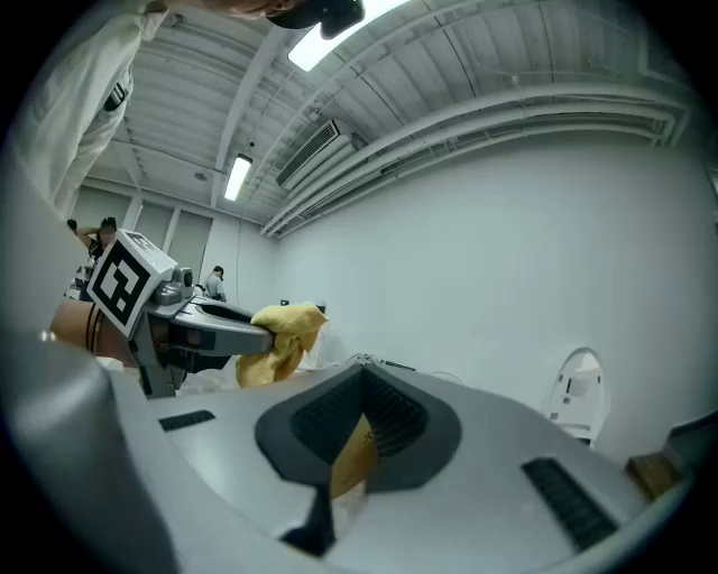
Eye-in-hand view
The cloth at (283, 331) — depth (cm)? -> 16.5 centimetres
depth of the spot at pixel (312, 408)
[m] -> 0.061 metres
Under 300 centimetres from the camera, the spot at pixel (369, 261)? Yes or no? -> yes
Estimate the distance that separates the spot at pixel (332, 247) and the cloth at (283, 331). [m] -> 2.110 metres
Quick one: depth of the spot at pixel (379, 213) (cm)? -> 171.0 centimetres
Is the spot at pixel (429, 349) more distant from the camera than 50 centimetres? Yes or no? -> yes
